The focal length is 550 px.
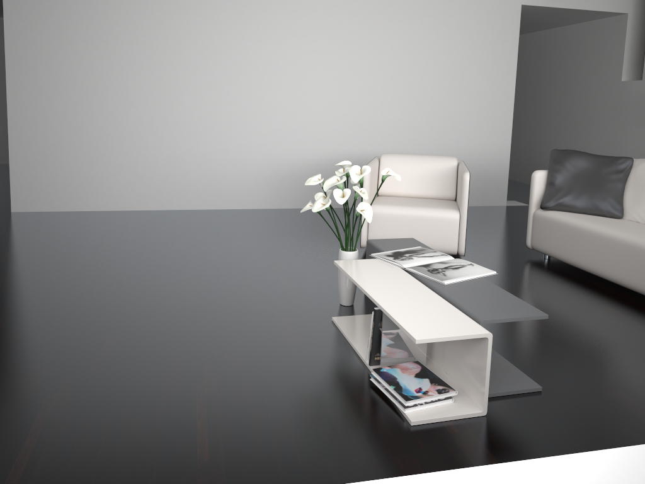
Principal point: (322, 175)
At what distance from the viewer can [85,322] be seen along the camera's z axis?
273cm

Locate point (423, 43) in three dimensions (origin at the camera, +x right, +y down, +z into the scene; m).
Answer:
(1.08, -1.41, 5.94)

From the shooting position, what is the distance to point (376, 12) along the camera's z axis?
5.78 metres

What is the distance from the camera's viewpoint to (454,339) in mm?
1930

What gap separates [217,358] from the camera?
7.83 ft

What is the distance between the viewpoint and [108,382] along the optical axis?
216 cm

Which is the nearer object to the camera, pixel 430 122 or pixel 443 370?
pixel 443 370

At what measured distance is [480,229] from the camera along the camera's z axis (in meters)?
5.11

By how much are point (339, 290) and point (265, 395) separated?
3.37 feet

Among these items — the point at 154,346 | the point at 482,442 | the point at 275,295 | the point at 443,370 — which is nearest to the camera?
the point at 482,442

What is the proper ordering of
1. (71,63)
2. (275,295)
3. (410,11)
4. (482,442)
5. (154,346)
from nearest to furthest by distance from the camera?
(482,442) < (154,346) < (275,295) < (71,63) < (410,11)

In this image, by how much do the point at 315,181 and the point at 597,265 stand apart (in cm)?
196

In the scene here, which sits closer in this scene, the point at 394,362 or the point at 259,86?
the point at 394,362

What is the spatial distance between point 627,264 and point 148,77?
170 inches

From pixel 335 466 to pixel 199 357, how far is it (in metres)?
0.90

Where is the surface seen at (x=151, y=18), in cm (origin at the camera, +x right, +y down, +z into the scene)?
(-163, -149, 529)

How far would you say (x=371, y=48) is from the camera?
5819 millimetres

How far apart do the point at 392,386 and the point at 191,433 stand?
749 millimetres

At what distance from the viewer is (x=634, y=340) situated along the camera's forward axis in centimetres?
272

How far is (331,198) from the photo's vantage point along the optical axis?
593cm

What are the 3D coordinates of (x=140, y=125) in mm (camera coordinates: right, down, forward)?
(-1771, -482, 5387)

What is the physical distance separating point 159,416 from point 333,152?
414 cm

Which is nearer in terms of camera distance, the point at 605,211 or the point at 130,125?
the point at 605,211
